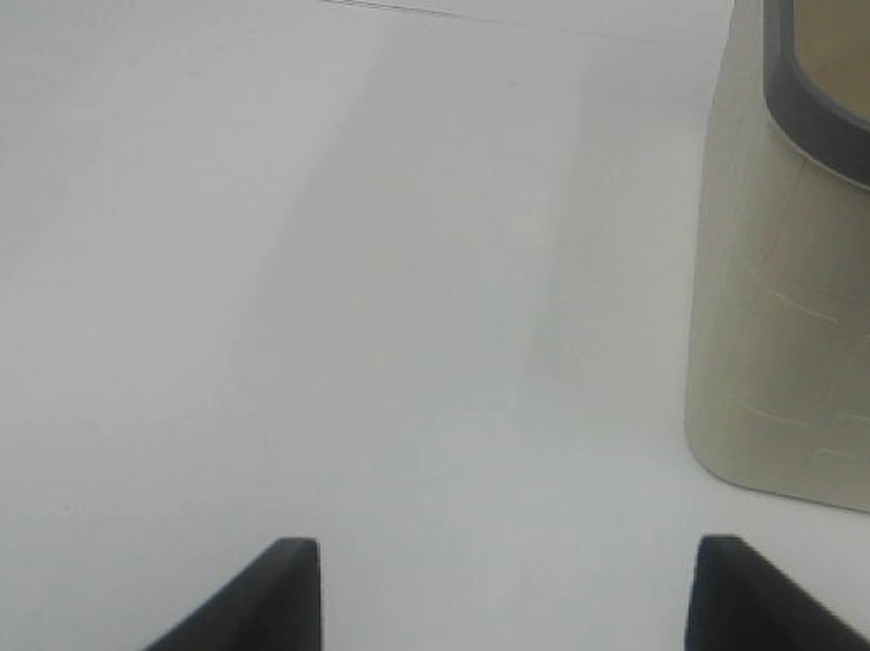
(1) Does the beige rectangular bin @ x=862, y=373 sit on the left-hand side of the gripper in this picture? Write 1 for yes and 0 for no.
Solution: 0
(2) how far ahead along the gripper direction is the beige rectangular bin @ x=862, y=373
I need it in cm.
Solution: 19.4
